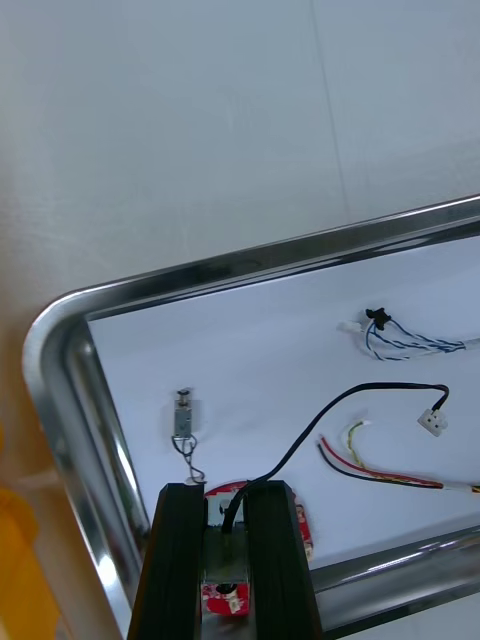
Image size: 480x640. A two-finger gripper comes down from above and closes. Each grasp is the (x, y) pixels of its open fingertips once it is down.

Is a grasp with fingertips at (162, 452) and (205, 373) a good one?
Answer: No

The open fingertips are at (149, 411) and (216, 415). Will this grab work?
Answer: Yes

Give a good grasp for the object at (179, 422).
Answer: [[154, 414], [212, 418]]

